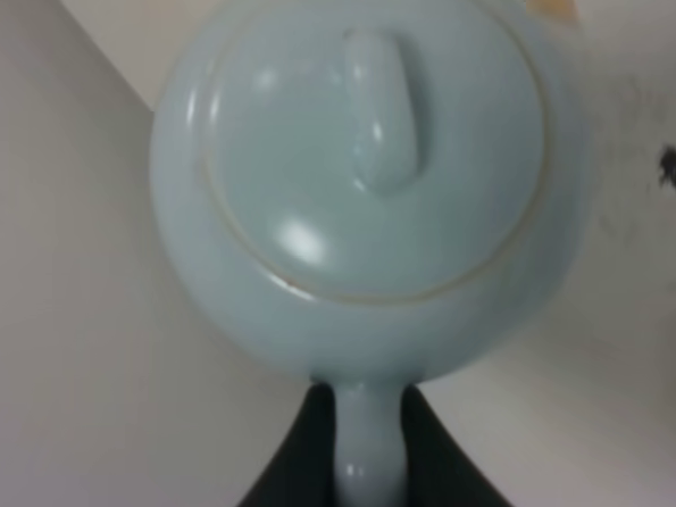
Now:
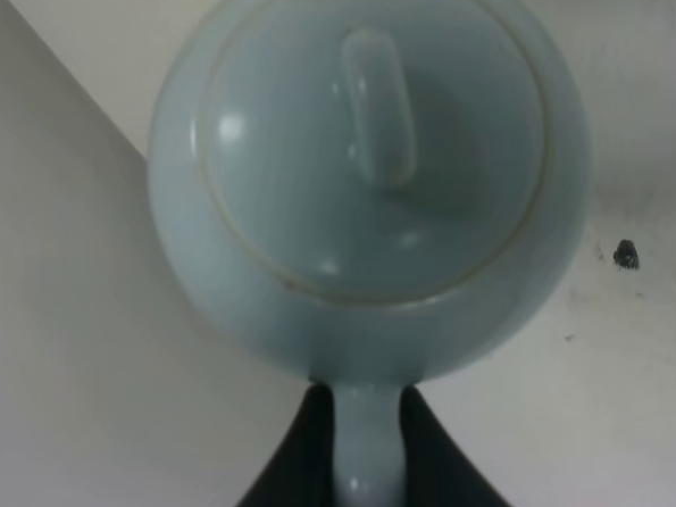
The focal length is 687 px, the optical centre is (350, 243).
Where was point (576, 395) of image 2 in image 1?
out of view
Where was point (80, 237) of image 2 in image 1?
out of view
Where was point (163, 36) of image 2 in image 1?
[626, 489]
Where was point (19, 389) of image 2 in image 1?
out of view
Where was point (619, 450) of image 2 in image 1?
out of view
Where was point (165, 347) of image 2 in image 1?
out of view
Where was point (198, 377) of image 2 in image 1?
out of view
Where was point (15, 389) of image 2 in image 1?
out of view
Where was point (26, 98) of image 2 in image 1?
hidden
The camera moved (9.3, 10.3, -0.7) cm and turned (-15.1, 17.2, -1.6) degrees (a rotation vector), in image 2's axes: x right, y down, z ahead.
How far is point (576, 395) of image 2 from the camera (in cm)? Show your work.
In image 1: out of view, so can't triangulate
Estimated depth ≈ 27.8 cm
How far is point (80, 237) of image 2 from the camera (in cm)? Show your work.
In image 1: out of view, so can't triangulate
Estimated depth ≈ 37.5 cm
